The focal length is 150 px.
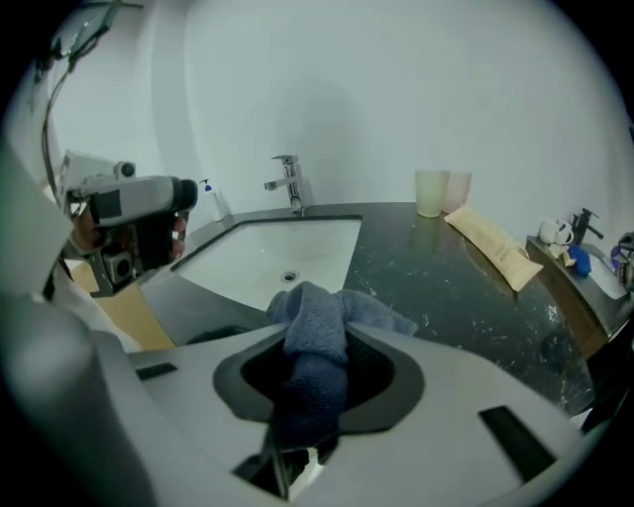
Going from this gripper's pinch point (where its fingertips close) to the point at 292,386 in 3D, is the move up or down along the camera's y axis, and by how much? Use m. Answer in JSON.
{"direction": "down", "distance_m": 0.022}

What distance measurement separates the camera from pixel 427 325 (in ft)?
0.361

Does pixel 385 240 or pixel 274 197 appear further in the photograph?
pixel 274 197

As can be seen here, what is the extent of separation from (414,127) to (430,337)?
1.683ft

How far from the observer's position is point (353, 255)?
0.226m

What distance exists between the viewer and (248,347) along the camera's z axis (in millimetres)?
68

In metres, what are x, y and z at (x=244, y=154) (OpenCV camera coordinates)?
(-0.306, -0.401, 0.521)

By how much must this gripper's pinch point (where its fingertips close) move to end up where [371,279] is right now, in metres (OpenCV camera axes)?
(0.073, -0.018, 0.070)

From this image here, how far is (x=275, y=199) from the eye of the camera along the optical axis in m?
0.590

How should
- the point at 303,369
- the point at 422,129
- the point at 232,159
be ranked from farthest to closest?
the point at 232,159 → the point at 422,129 → the point at 303,369

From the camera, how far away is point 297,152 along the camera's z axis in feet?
1.509

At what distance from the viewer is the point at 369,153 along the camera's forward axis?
39.7 centimetres

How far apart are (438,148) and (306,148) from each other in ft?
1.364

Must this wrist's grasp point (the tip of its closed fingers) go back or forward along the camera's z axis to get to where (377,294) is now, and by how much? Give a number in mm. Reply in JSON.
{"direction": "forward", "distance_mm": 48}

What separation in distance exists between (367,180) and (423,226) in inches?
10.03

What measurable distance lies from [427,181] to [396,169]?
161mm

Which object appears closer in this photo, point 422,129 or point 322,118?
point 422,129

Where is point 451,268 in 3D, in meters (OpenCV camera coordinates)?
(0.176, 0.023, 0.158)

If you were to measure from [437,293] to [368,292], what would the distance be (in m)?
0.079

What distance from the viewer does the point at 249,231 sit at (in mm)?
469

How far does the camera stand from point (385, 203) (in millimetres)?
437

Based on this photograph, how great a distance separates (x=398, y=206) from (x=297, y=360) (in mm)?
447

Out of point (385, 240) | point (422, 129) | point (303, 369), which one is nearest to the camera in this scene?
point (303, 369)

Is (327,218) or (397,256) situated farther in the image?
(327,218)

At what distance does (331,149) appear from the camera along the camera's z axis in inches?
16.70

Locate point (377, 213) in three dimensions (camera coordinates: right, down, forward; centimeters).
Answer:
(15.7, -10.0, 37.0)

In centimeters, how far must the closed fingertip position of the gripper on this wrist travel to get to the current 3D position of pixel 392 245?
19.2
